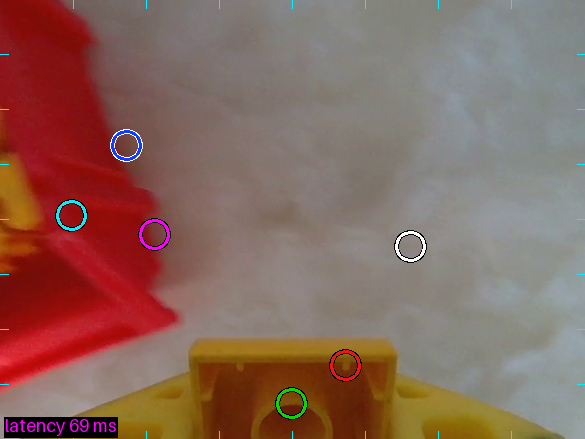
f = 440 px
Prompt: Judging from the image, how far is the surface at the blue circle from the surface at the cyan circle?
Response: Around 8.6 cm

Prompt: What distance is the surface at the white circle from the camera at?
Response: Around 19.2 cm

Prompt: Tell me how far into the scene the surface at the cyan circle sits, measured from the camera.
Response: Around 13.4 cm

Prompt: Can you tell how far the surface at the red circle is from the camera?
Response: Around 7.4 cm

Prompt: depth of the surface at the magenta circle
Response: Around 20.9 cm

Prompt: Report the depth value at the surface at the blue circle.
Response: Around 21.2 cm

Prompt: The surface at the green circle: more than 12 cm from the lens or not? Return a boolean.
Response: False

